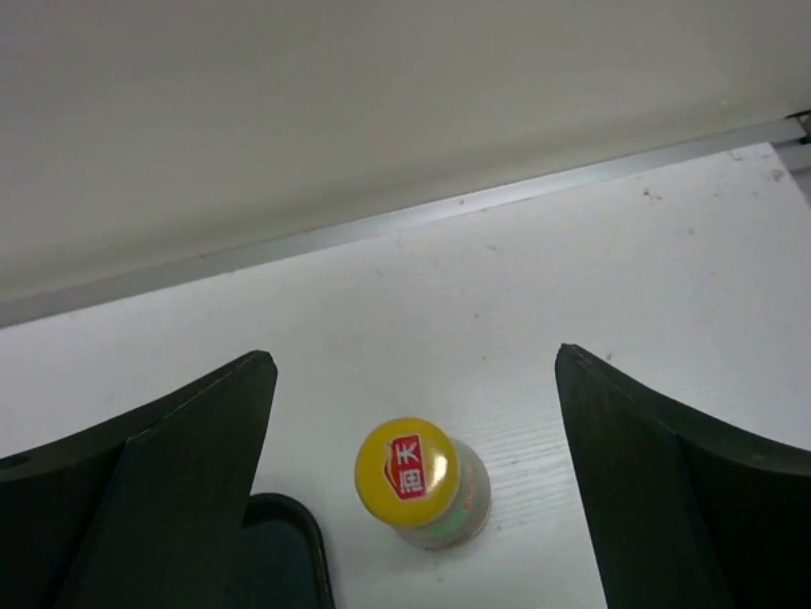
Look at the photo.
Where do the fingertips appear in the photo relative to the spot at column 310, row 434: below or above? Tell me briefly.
The fingertips appear above the spot at column 310, row 434 in the photo.

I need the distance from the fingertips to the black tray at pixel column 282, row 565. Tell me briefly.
Distance from the fingertips to the black tray: 25.0 centimeters.

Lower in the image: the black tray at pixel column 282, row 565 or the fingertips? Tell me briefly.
The black tray at pixel column 282, row 565 is lower in the image.

